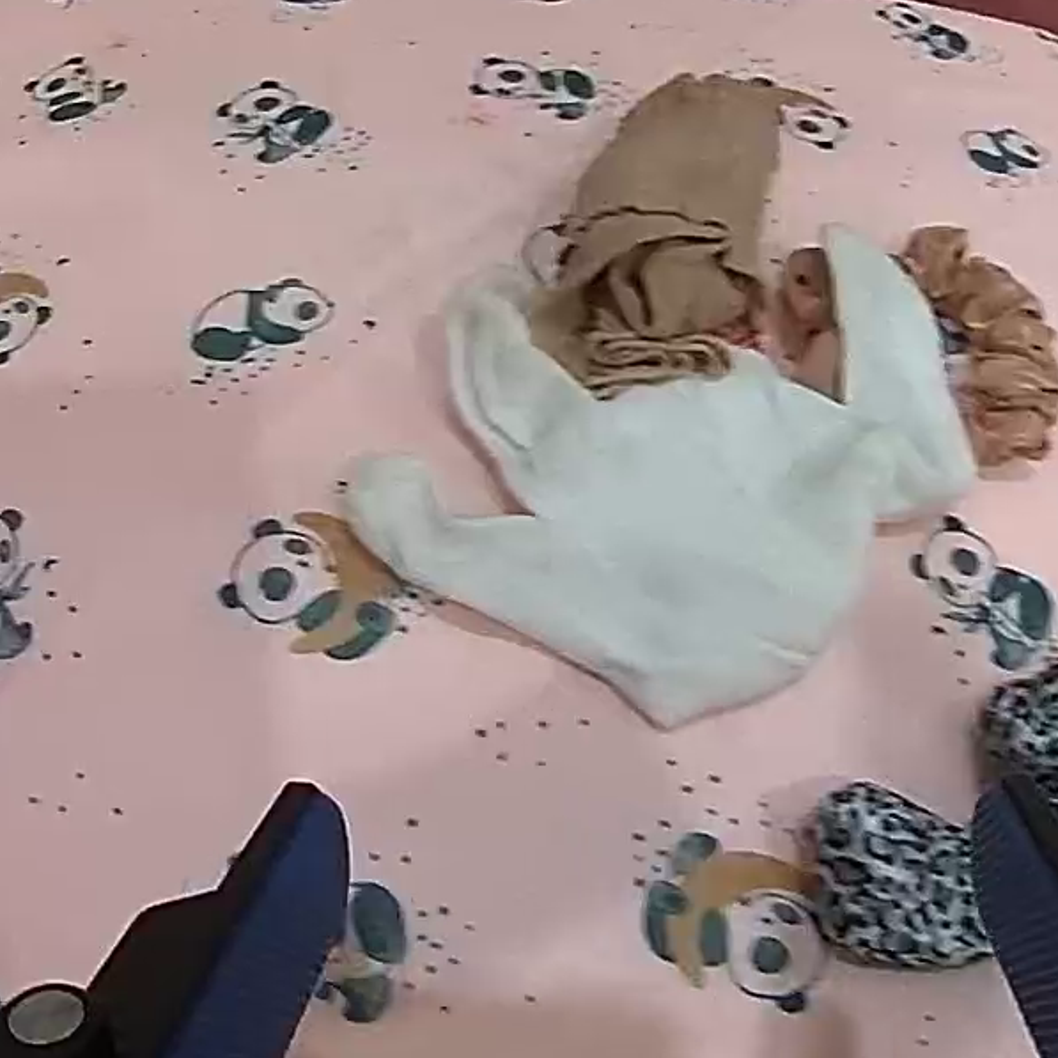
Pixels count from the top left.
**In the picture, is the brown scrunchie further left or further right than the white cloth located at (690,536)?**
right

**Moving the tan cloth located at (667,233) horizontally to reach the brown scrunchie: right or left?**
right

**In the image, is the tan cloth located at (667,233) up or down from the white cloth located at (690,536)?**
up

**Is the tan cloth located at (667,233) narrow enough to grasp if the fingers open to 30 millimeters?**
no

